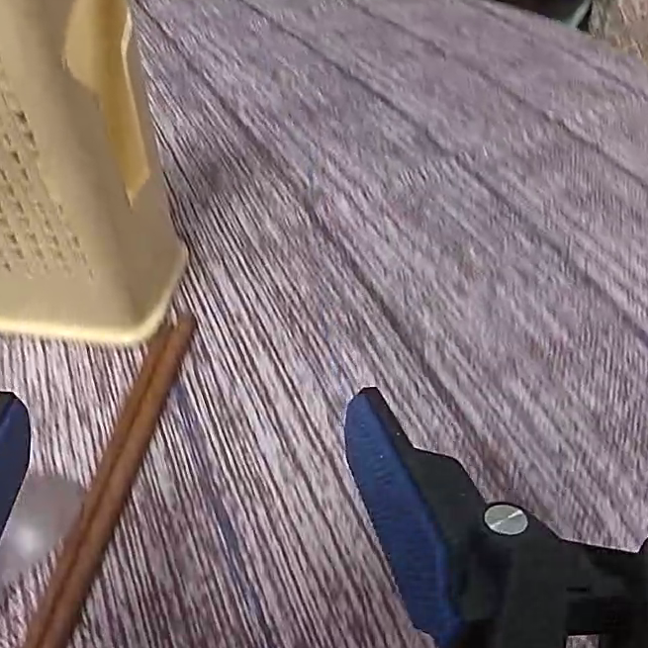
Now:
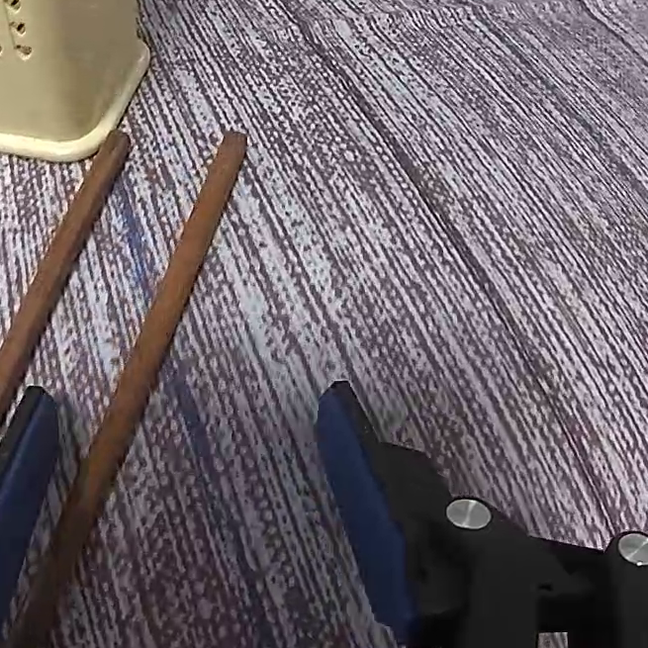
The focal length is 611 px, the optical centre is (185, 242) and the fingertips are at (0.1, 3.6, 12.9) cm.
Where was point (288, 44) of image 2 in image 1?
[297, 226]
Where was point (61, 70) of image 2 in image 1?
[117, 280]
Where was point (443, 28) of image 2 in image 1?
[428, 184]
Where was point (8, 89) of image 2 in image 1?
[78, 295]
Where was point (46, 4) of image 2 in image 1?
[98, 237]
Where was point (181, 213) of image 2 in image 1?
[215, 379]
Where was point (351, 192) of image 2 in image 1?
[345, 347]
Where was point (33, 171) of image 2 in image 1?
[104, 355]
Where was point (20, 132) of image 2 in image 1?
[91, 325]
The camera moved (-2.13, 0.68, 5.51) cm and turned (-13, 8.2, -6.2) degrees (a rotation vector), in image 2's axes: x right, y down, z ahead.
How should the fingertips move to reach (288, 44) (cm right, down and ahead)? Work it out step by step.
Match in image 1: (297, 226)
Lens distortion: small
With the camera's turn undone = (297, 226) rotated by (13, -8.2, 6.2) degrees = (219, 93)
Disparity in x = 219 - 288 = -69 px
Pixels from centre = 219 - 185 = 34 px
Depth = (focal length * move right - pixels from centre * move ahead) / disparity = (611 * (-2.13) - 34 * 5.51) / (-69) = (-1301.43 - 187.34) / (-69) = -1488.77 / (-69) = 21.6 cm
Right of the camera: about 3.8 cm
Down from the camera: about -7.4 cm
From the fingertips = (right, down, depth) - fingertips = (3.8, -7.4, 21.6) - (0.1, 3.6, 12.9) = (3.7, -11.0, 8.7) cm
Is that point where the fingertips would close? no
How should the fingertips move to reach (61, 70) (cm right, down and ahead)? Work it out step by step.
Match in image 1: (117, 280)
Lens distortion: too large to triangulate
Depth by eye: about 15.3 cm
Right of the camera: about -3.2 cm
Down from the camera: about -4.5 cm
From the fingertips = (right, down, depth) - fingertips = (-3.2, -4.5, 15.3) - (0.1, 3.6, 12.9) = (-3.3, -8.1, 2.4) cm
Is that point where the fingertips would close? no
